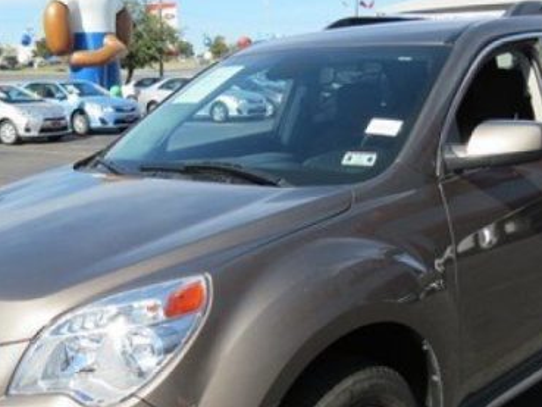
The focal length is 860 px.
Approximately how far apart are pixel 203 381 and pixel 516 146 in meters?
1.47

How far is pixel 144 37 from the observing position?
5648 cm

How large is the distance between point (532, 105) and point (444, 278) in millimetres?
1252

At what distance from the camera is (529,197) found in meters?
3.39

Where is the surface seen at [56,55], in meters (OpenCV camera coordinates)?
(-7.66, -5.28, 31.00)

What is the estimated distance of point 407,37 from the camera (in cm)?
368

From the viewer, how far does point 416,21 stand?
4.17 meters

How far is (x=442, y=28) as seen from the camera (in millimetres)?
3707

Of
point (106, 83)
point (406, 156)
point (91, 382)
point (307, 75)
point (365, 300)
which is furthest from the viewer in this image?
point (106, 83)

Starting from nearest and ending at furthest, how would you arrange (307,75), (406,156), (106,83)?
1. (406,156)
2. (307,75)
3. (106,83)

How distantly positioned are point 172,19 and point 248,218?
65.2 m

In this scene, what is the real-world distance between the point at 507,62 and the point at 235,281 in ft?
6.33

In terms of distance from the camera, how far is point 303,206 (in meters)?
2.68

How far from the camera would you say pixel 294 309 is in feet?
7.69

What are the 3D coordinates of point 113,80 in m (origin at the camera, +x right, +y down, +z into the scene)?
(-5.66, -4.42, 31.19)

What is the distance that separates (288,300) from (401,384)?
2.07 ft

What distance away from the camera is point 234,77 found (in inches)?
159

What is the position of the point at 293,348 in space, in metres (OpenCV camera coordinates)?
(0.06, 0.39, 2.30)

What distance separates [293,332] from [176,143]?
1.61m

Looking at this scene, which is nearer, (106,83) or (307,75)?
(307,75)

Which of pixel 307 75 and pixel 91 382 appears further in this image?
pixel 307 75

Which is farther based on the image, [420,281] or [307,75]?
[307,75]

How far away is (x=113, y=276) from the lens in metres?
2.29
